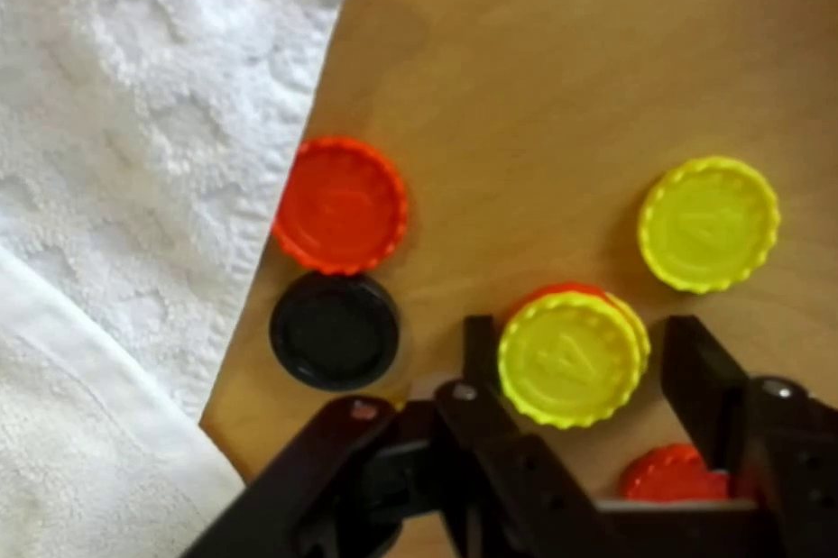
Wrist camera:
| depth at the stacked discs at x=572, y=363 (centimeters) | 16 |
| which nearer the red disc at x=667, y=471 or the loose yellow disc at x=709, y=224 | loose yellow disc |
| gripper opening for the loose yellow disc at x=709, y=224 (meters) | 0.03 |
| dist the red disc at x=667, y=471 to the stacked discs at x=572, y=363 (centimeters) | 5 |
